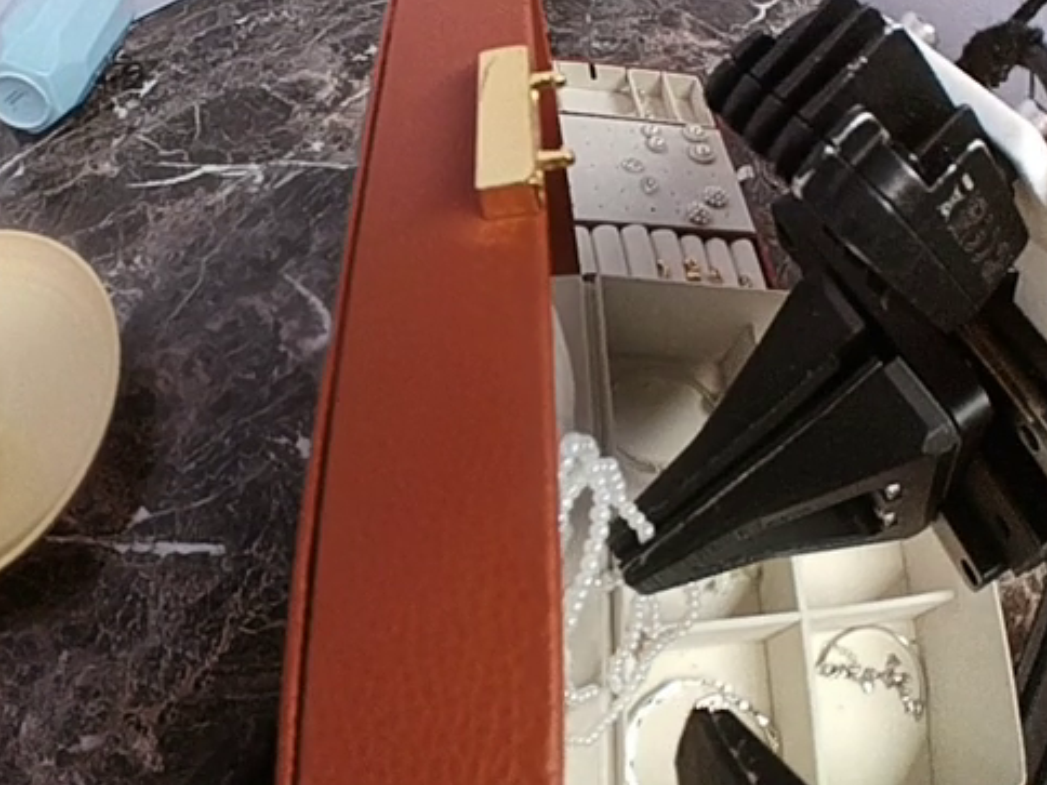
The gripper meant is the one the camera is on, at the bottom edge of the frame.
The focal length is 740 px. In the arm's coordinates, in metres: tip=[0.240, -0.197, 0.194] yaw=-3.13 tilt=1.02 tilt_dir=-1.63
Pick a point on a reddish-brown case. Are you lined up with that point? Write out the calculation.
Reddish-brown case: pixel (422, 738)
Where the gripper would land, going straight down: (486, 754)
Gap right in the image ≈ -0.009 m
Gap up in the image ≈ -0.001 m
Image right, in the arm's axes = (cos(yaw), sin(yaw)) = (cos(-3.13), sin(-3.13)) = (-1.000, -0.012)
Image up, in the arm's axes = (-sin(yaw), cos(yaw)) = (0.012, -1.000)
Move = gap right * image right + gap up * image up = -0.009 * (-1.000, -0.012) + (-0.001) * (0.012, -1.000) = (0.009, 0.001) m
Target = tip + move = (0.240, -0.197) + (0.009, 0.001) = (0.249, -0.196) m
Length of the move = sqrt(0.009^2 + 0.001^2) = 0.009 m
Lined up (within 0.02 m)? 0.009 < 0.02, so yes
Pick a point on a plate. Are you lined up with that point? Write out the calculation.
Plate: pixel (14, 303)
Where the gripper would land, going straight down: (486, 754)
Gap right in the image ≈ -0.220 m
Gap up in the image ≈ 0.205 m
Image right, in the arm's axes = (cos(yaw), sin(yaw)) = (cos(-3.13), sin(-3.13)) = (-1.000, -0.012)
Image up, in the arm's axes = (-sin(yaw), cos(yaw)) = (0.012, -1.000)
Move = gap right * image right + gap up * image up = -0.220 * (-1.000, -0.012) + 0.205 * (0.012, -1.000) = (0.222, -0.202) m
Target = tip + move = (0.240, -0.197) + (0.222, -0.202) = (0.462, -0.399) m
Length of the move = sqrt(0.222^2 + (-0.202)^2) = 0.300 m
Lined up (within 0.02 m)? 0.300 >= 0.02, so no
